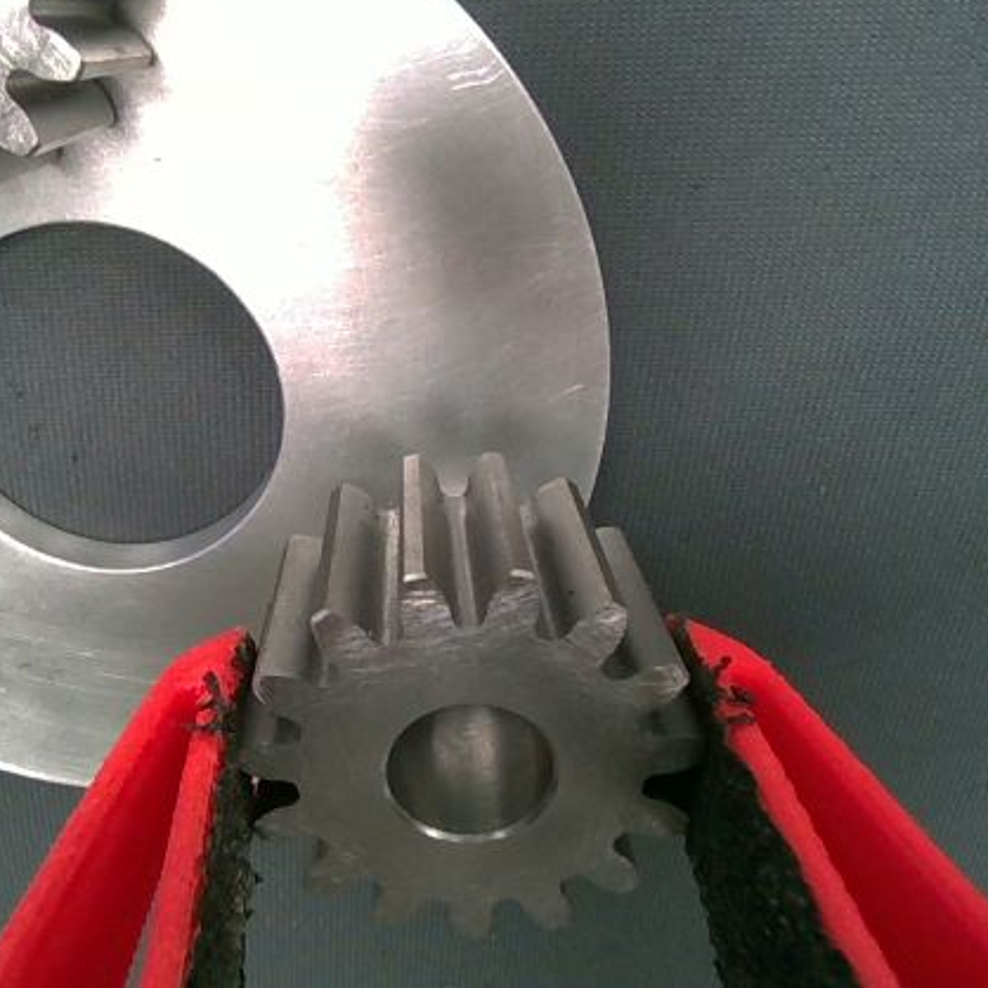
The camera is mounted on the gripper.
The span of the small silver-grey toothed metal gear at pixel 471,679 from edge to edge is 3.9cm.
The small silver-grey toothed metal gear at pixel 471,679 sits 7.9cm from the camera.
